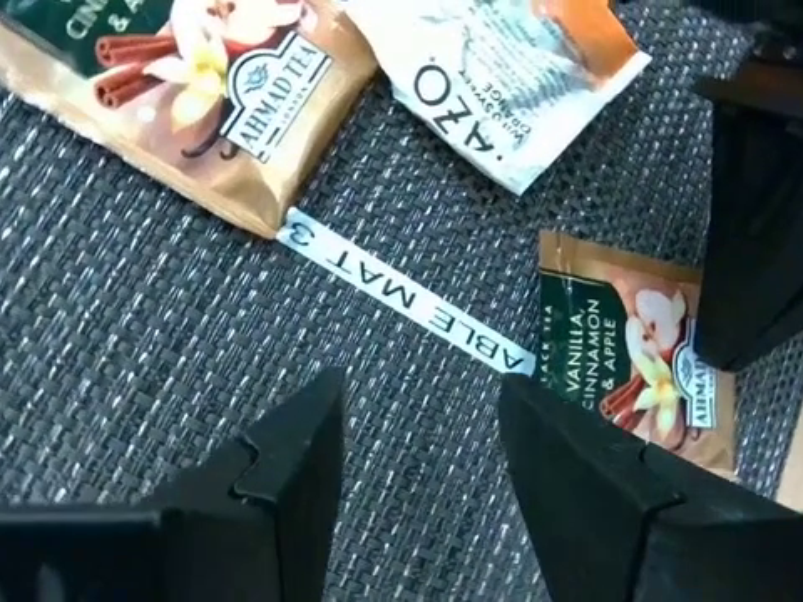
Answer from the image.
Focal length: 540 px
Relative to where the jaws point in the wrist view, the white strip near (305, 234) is 1.0 inches up.
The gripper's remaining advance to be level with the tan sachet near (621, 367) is 2.1 inches.
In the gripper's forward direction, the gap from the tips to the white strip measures 1.6 inches.
